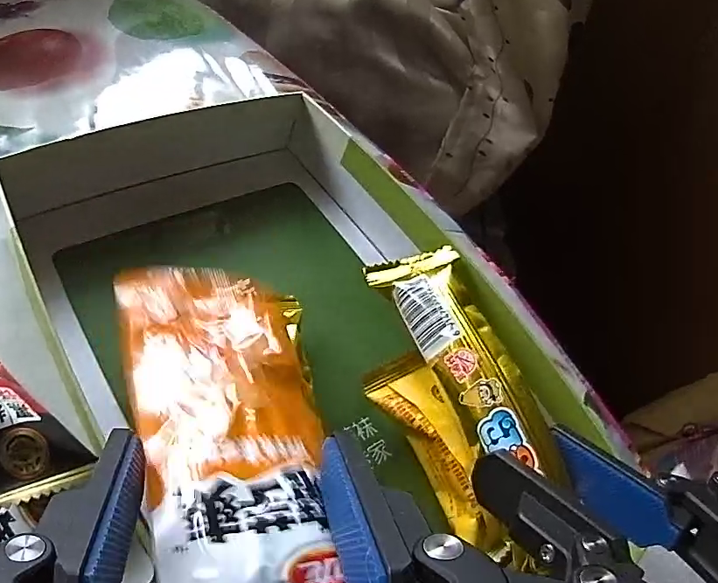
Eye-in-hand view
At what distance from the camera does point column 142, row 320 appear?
136 millimetres.
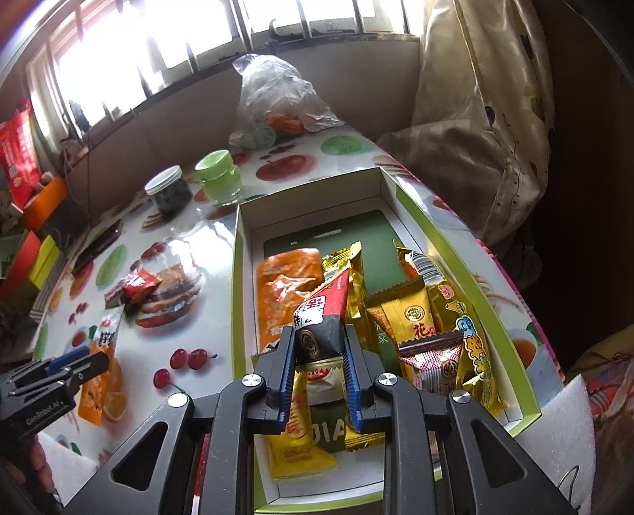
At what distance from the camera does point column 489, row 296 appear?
146 millimetres.
